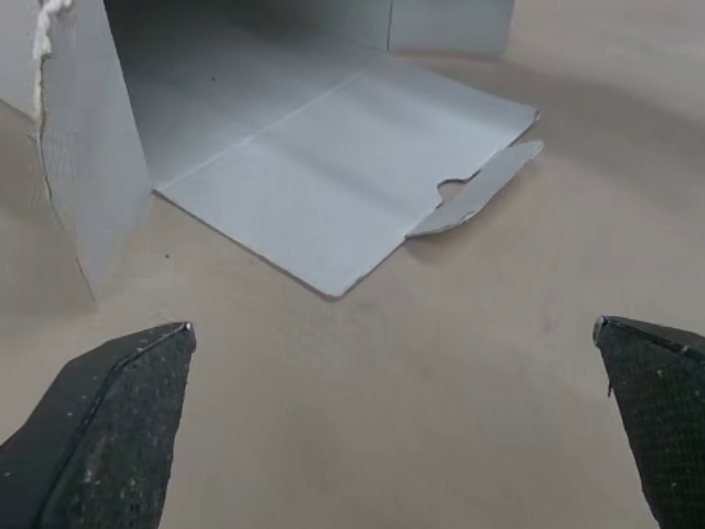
From the camera's point of view, which is nearer: the surface at x=394, y=227 or the surface at x=284, y=332?
the surface at x=284, y=332

Estimate depth: the surface at x=648, y=169. (Unit: centimeters)
25.2 centimeters

What's the z-distance of the surface at x=490, y=388 from the camera (centimeters)?
16.8 centimeters

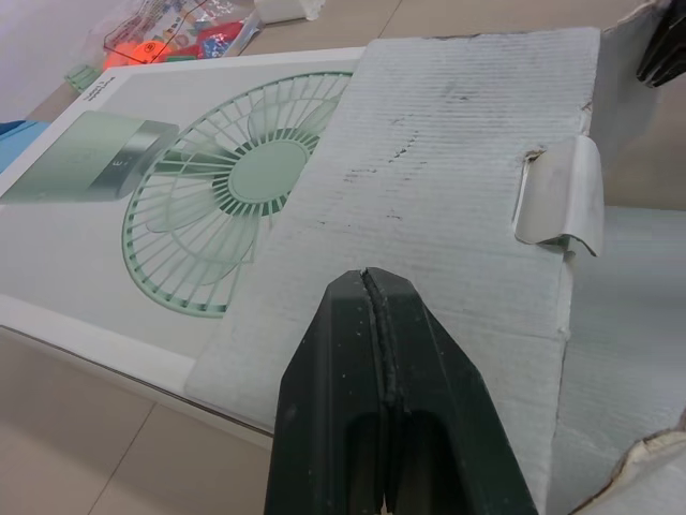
From the camera's point of view, which is nearer: the surface at x=192, y=210 or the surface at x=6, y=405?
the surface at x=192, y=210

Estimate depth: the surface at x=250, y=161. (Unit: centimeters)
14.2 centimeters

What's the z-distance of the surface at x=196, y=237 from the camera (centimeters)?
13.1 centimeters

